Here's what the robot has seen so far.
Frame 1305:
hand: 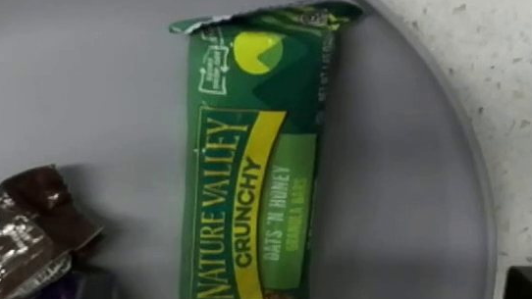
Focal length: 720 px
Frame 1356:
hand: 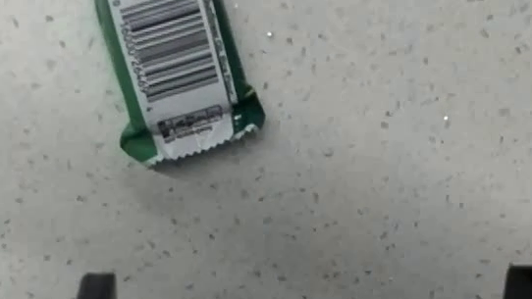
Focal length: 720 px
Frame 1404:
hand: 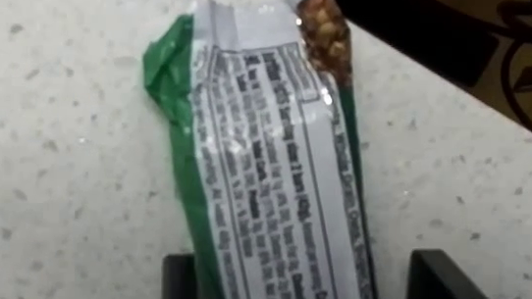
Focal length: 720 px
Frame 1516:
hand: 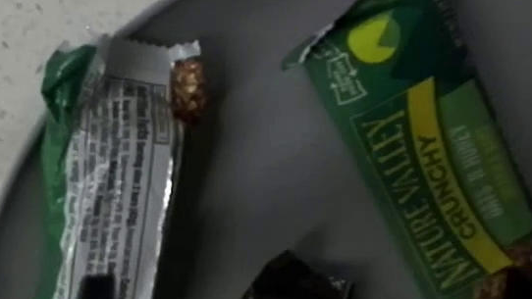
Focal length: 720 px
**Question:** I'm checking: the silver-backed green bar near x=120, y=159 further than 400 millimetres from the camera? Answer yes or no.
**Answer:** no

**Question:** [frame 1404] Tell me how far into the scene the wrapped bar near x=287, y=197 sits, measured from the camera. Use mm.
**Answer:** I'd estimate 155 millimetres.

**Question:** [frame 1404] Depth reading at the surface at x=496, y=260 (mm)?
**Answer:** Roughly 188 millimetres from the viewpoint.

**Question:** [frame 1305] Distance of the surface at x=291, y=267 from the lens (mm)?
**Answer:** Depth: 226 millimetres.

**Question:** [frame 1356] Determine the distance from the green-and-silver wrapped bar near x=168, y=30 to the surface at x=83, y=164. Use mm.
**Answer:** 63 millimetres or so.

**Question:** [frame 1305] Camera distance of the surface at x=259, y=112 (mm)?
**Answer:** I'd say 211 millimetres.

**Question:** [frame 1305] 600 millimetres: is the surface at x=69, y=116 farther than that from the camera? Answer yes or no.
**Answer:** no

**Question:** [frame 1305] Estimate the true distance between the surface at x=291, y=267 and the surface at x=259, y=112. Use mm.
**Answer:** approx 51 millimetres

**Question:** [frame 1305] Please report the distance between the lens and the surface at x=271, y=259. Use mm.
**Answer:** 224 millimetres from the camera.

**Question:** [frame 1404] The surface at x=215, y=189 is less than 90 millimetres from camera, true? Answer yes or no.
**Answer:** no

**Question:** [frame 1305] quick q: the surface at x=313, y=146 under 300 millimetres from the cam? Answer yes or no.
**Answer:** yes

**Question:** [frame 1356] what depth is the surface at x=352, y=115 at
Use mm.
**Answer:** Roughly 277 millimetres.

